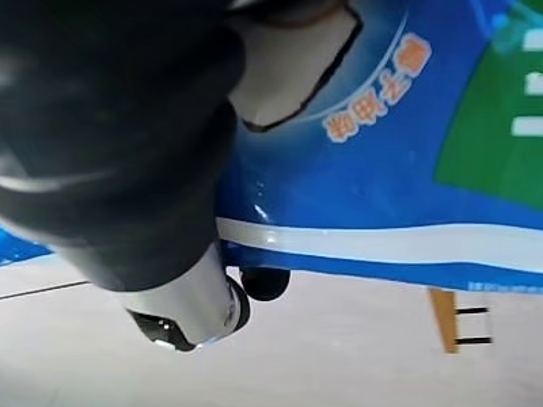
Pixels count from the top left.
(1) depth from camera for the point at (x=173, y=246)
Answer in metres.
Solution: about 0.079 m
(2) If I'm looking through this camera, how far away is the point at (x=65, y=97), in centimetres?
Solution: about 4.9 cm
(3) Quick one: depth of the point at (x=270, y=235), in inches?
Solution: about 4.5 in
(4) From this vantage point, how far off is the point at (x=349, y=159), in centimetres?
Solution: about 11.3 cm
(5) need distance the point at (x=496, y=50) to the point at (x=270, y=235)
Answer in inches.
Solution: about 2.5 in
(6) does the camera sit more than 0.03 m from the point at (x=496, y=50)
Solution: yes
